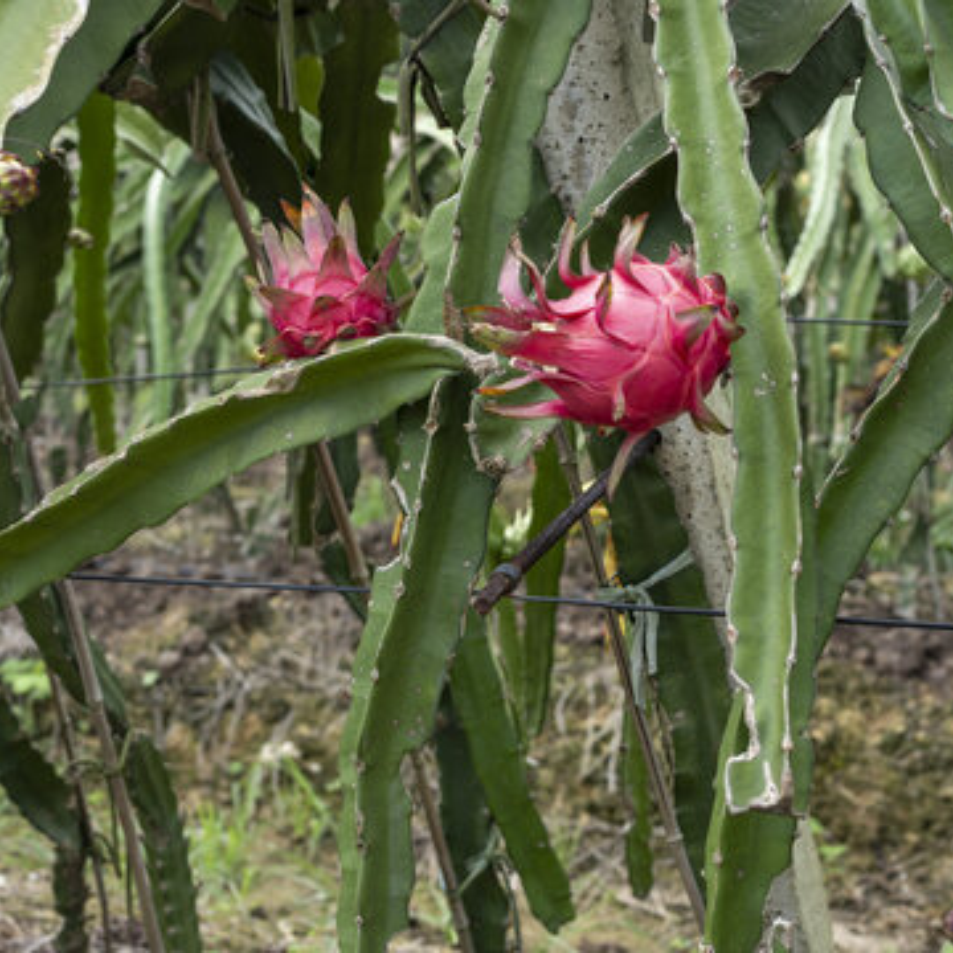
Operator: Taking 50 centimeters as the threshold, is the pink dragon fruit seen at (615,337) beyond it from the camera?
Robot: yep
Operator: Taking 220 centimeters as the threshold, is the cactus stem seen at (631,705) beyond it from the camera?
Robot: nope
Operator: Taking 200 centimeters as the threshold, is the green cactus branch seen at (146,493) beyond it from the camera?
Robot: nope
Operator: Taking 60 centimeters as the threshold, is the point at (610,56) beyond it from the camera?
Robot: yep
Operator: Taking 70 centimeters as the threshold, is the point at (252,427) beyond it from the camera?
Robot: yep
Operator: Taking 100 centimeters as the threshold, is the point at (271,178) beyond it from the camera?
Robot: yep
